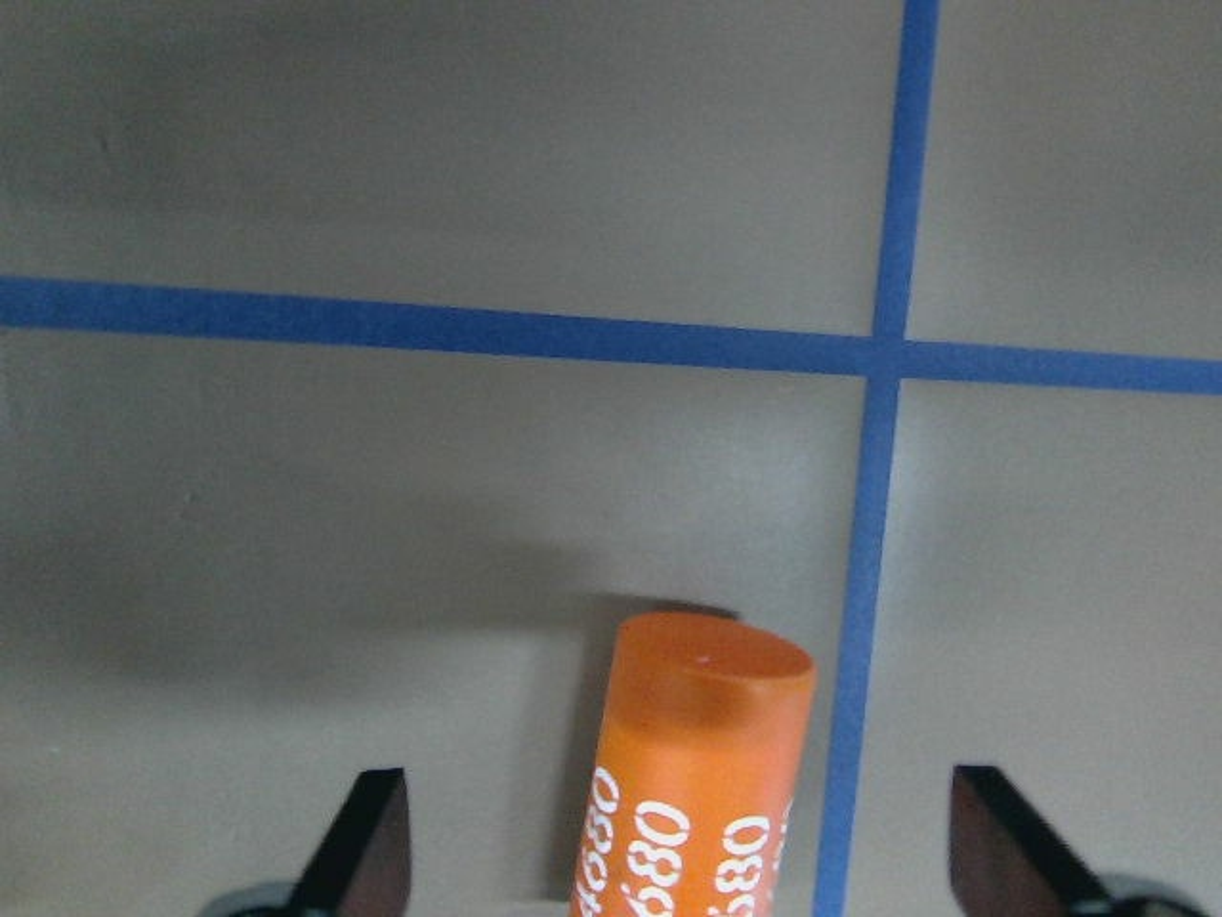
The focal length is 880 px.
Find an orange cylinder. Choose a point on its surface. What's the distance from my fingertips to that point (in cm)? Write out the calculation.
Where the fingertips would meet: pixel (684, 779), depth ≈ 16.0 cm
Orange cylinder: pixel (711, 696), depth ≈ 18.7 cm
Ahead = object depth − fingertip depth = 18.7 − 16.0 = 2.7 cm
Right of the fingertips ≈ 0.8 cm
Down from the fingertips ≈ -0.8 cm
Total distance = √(ahead² + right² + down²) = √(2.7² + 0.8² + (-0.8)²) = 2.9 cm
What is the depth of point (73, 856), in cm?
19.4
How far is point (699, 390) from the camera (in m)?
0.22
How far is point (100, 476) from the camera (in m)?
0.19
